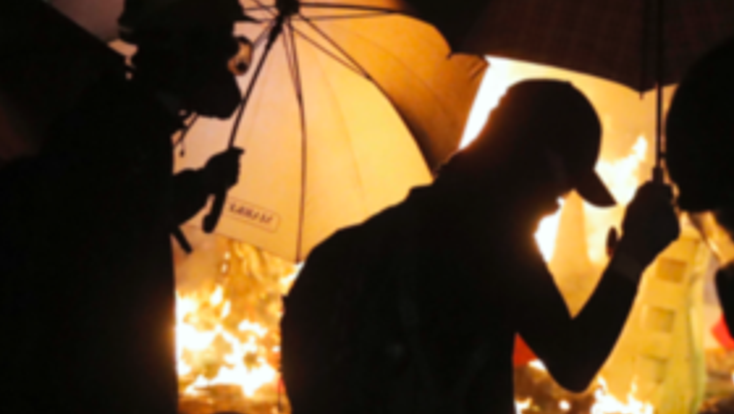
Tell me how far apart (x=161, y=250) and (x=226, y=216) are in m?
2.25

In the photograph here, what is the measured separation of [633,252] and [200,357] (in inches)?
358

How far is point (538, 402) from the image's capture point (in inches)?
434

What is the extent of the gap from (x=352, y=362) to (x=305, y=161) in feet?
8.34

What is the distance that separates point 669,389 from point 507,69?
14.6ft

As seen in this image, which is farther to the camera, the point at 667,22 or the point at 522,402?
the point at 522,402

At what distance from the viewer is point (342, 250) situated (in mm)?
3353

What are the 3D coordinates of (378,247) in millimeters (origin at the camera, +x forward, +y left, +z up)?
(3245, -27, -93)

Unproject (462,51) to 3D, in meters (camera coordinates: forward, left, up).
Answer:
(4.34, -0.30, 0.49)

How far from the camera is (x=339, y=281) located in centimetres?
329

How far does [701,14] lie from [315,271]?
1610mm

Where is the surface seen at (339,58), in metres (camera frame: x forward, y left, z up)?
(5.50, 0.11, 0.59)

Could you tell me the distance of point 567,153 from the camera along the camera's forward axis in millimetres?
3239

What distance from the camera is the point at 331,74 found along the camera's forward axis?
5.54 metres

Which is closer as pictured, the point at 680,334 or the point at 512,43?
the point at 512,43

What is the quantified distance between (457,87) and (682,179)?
3.33 meters

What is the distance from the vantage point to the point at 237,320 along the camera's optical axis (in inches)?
478

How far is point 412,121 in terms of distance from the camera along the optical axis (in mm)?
5445

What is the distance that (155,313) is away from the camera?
340 centimetres

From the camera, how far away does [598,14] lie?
427 centimetres
